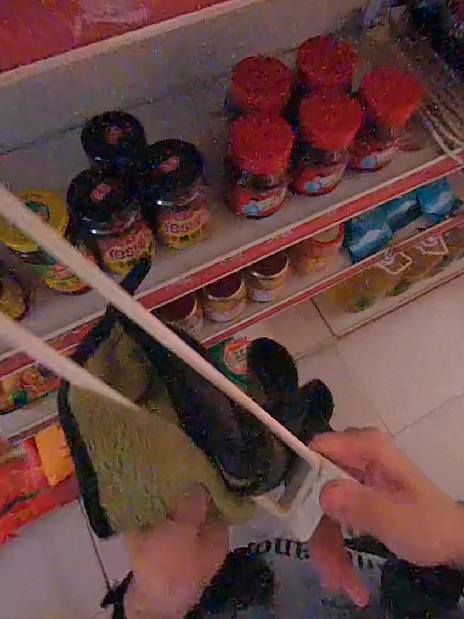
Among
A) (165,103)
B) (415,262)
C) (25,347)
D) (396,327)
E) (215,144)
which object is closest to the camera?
(25,347)

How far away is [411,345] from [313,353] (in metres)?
0.39

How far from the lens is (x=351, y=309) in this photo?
136.6cm

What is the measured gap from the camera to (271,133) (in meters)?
0.46

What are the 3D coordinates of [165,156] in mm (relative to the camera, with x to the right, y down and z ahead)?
(-75, -174, 425)

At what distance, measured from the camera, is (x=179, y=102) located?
1.349 ft

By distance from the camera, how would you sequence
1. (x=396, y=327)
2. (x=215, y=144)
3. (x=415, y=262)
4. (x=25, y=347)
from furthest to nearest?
(x=396, y=327) > (x=415, y=262) > (x=215, y=144) > (x=25, y=347)

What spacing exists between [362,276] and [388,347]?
0.33 metres

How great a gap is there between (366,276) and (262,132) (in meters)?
0.98

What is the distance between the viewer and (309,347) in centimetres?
143.5

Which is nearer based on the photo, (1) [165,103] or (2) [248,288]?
(1) [165,103]

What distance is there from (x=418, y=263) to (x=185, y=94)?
3.665 ft

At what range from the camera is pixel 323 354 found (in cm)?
142.6

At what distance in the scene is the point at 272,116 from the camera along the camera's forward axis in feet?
1.49

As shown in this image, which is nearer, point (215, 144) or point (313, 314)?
point (215, 144)

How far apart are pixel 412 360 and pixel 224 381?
1520 millimetres

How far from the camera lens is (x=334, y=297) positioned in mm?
1380

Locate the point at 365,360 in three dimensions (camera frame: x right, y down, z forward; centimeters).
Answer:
(50.4, 19.1, 140.9)

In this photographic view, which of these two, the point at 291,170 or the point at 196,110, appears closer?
the point at 196,110

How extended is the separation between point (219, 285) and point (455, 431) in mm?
1287

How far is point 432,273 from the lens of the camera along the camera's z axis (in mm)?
1379

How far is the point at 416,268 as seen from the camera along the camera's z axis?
1307 mm

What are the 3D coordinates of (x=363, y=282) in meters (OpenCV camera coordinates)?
(0.472, -0.095, 1.337)
